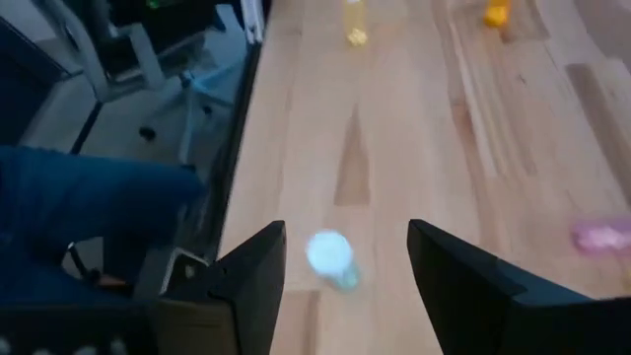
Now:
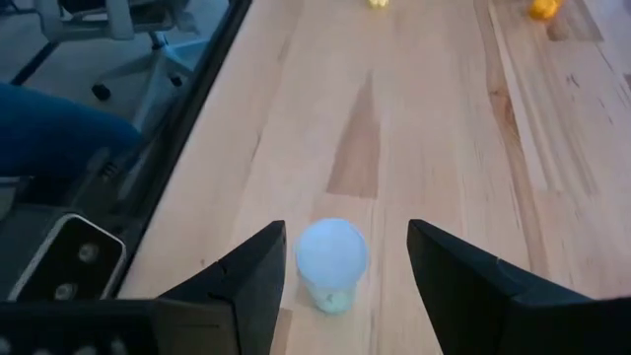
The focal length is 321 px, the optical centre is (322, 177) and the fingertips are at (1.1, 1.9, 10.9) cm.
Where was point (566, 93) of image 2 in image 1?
[515, 91]
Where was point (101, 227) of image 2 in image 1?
[192, 255]
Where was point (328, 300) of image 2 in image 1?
[341, 280]
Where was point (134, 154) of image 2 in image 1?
[202, 202]
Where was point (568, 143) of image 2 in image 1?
[515, 135]
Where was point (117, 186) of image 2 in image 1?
[196, 226]
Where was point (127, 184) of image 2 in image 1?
[200, 223]
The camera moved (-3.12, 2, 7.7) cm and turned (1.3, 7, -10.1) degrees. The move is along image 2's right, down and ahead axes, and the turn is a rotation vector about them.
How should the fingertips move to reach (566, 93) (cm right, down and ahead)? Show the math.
Match in image 1: (515, 91)
Lens distortion: small
Corrected for the turn = (515, 91) rotated by (-1.3, -7, 10.1) degrees = (475, 133)
Shift in x = 475 - 566 = -91 px
Pixels from centre = 475 - 322 = 153 px
Depth = (focal length * move right - pixels from centre * move ahead) / shift = (321 * (-3.12) - 153 * 7.7) / (-91) = (-1001.52 - 1178.1) / (-91) = -2179.62 / (-91) = 24.0 cm
Right of the camera ~ 18.5 cm
Down from the camera ~ -6.4 cm
Offset = (right, down, depth) - fingertips = (18.5, -6.4, 24.0) - (1.1, 1.9, 10.9) = (17.4, -8.3, 13.1) cm
Would the fingertips close on that exact spot? no
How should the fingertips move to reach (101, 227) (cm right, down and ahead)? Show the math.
Match in image 1: (192, 255)
Lens distortion: small, but the shift is too small to rely on once the turn is undone
Depth by eye ~ 16.2 cm
Right of the camera = (x - centre x) * depth / focal length = (101 - 322) * 16.2 / 321 = -11.2 cm
Down from the camera = (y - centre y) * depth / focal length = (227 - 177) * 16.2 / 321 = 2.5 cm
Offset = (right, down, depth) - fingertips = (-11.2, 2.5, 16.2) - (1.1, 1.9, 10.9) = (-12.3, 0.6, 5.3) cm
Would the fingertips close on that exact spot? no
